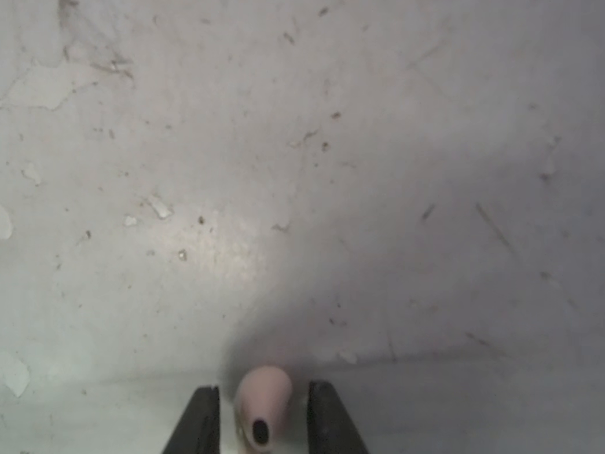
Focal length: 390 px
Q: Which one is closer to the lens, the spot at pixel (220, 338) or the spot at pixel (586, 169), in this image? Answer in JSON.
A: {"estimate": "spot at pixel (586, 169)"}
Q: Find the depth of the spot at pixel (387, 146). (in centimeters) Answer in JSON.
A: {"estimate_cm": 8.3}
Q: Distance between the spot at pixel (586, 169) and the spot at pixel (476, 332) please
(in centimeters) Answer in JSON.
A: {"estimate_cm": 3.7}
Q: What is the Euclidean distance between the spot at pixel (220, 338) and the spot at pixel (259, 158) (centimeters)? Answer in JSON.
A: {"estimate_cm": 4.6}
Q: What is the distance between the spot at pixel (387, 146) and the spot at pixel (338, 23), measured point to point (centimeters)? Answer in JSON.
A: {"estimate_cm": 2.6}
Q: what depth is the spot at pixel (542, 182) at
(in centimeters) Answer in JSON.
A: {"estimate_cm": 8.1}
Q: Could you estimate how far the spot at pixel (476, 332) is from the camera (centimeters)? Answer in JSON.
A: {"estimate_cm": 9.1}
